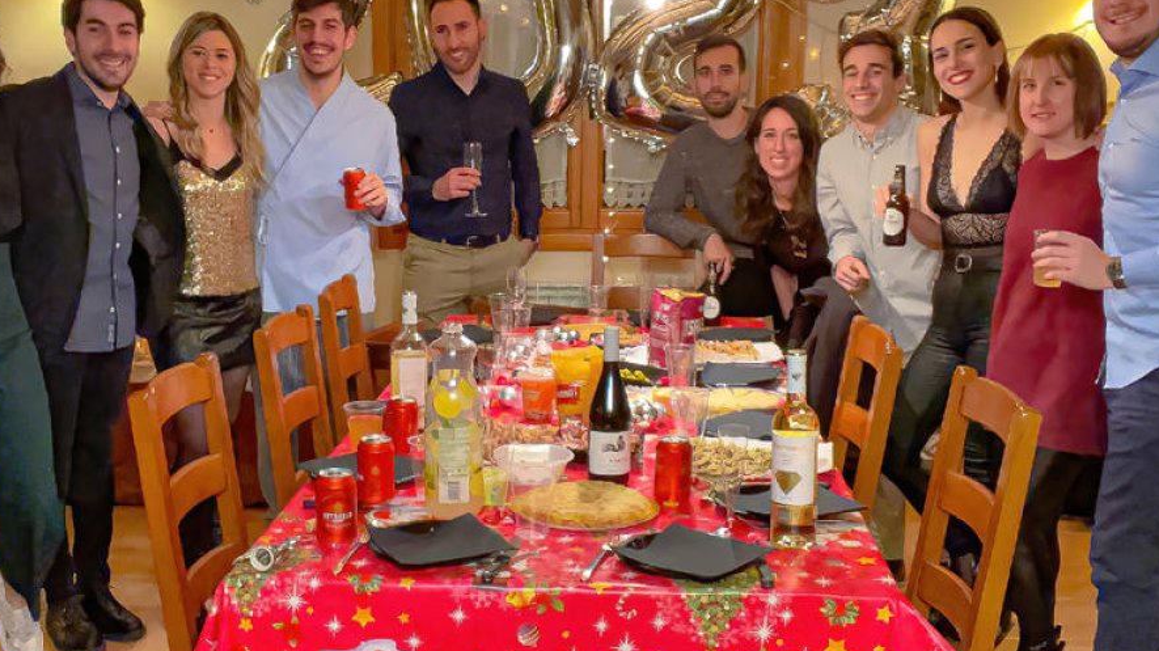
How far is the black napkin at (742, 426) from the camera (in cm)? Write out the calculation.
Edge pixels: (704, 422), (772, 426)
Real size: about 12.8 cm
Size in pixels = sqrt((772 - 704)^2 + (426 - 422)^2) = 68 px
Focal length: about 1170 px
Depth = focal length * real size / size in pixels = 1170 * 12.8 / 68 = 220.2 cm
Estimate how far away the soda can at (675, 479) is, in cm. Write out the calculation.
Edge pixels: (676, 436), (670, 512)
Real size: about 11.7 cm
Size in pixels = sqrt((676 - 670)^2 + (512 - 436)^2) = 76 px
Depth = focal length * real size / size in pixels = 1170 * 11.7 / 76 = 180.1 cm
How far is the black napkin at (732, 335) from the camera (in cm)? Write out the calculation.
Edge pixels: (699, 333), (775, 334)
Real size: about 20.8 cm
Size in pixels = sqrt((775 - 699)^2 + (334 - 333)^2) = 76 px
Depth = focal length * real size / size in pixels = 1170 * 20.8 / 76 = 320.2 cm
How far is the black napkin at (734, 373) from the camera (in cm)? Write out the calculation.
Edge pixels: (698, 374), (780, 374)
Real size: about 18.3 cm
Size in pixels = 780 - 698 = 82 px
Depth = focal length * real size / size in pixels = 1170 * 18.3 / 82 = 261.1 cm
